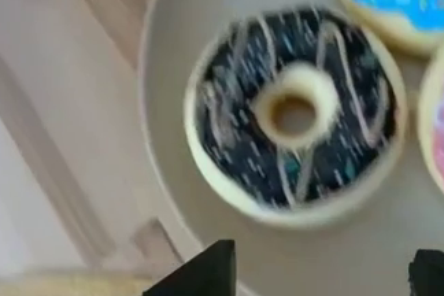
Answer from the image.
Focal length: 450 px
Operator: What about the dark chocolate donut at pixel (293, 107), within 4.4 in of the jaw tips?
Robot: Yes
